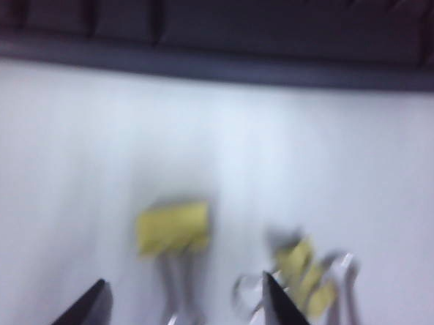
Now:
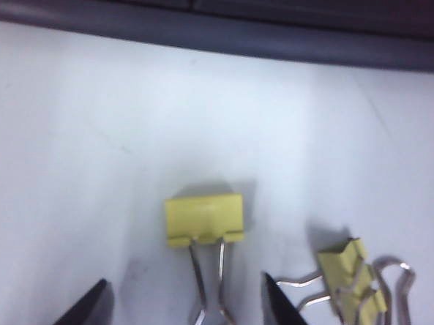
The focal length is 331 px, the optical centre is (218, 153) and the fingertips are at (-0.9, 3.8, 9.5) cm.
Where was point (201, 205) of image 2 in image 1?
[172, 213]
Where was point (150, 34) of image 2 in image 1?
[123, 64]
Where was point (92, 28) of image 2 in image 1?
[72, 61]
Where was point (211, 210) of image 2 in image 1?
[181, 217]
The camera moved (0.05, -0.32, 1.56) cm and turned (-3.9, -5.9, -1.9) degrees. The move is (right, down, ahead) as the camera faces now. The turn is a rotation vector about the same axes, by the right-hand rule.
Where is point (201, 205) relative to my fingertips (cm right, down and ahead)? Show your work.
Same point in image 1: (172, 213)
Lens distortion: small
With the camera's turn undone = (172, 213) rotated by (3.9, 5.9, 1.9) degrees = (205, 189)
Parallax in y = 189 - 205 = -16 px
Pixels from centre = 189 - 153 = 36 px
Depth = (focal length · move down - pixels from centre · move ahead) / parallax = (331 · (-0.32) - 36 · 1.56) / (-16) = (-105.92 - 56.16) / (-16) = -162.08 / (-16) = 10.1 cm
Right of the camera = (x - centre x) · depth / focal length = (201 - 218) · 10.1 / 331 = -0.5 cm
Down from the camera = (y - centre y) · depth / focal length = (205 - 153) · 10.1 / 331 = 1.6 cm
Offset = (right, down, depth) - fingertips = (-0.5, 1.6, 10.1) - (-0.9, 3.8, 9.5) = (0.4, -2.2, 0.6) cm
If I closed now, would that point be between the fingertips? no
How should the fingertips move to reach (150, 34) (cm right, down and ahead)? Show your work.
Same point in image 1: (123, 64)
Lens distortion: small
With the camera's turn undone = (123, 64) rotated by (3.9, 5.9, 1.9) degrees = (161, 39)
Parallax in x = 161 - 150 = 11 px
Pixels from centre = 161 - 218 = -57 px
Depth = (focal length · move right - pixels from centre · move ahead) / parallax = (331 · 0.05 - (-57) · 1.56) / 11 = (16.55 - (-88.92)) / 11 = 105.47 / 11 = 9.6 cm
Right of the camera = (x - centre x) · depth / focal length = (150 - 218) · 9.6 / 331 = -2.0 cm
Down from the camera = (y - centre y) · depth / focal length = (34 - 153) · 9.6 / 331 = -3.5 cm
Offset = (right, down, depth) - fingertips = (-2.0, -3.5, 9.6) - (-0.9, 3.8, 9.5) = (-1.1, -7.3, 0.1) cm
If I closed now, would that point be between the fingertips? no
